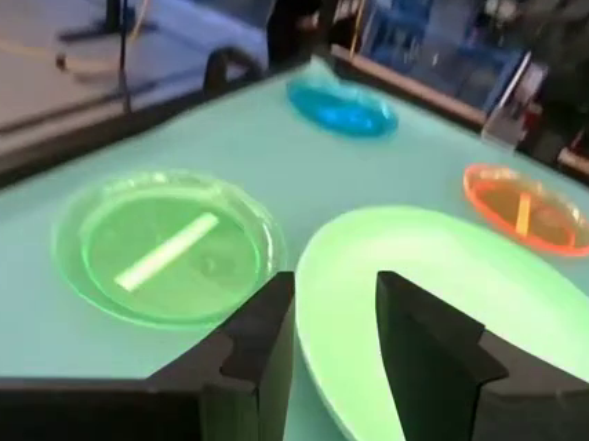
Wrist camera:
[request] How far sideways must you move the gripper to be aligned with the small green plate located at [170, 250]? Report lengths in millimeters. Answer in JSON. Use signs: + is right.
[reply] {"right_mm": -100}
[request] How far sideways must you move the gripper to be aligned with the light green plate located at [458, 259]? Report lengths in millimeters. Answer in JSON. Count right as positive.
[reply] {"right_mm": 129}
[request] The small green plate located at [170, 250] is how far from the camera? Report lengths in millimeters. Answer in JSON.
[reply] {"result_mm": 326}
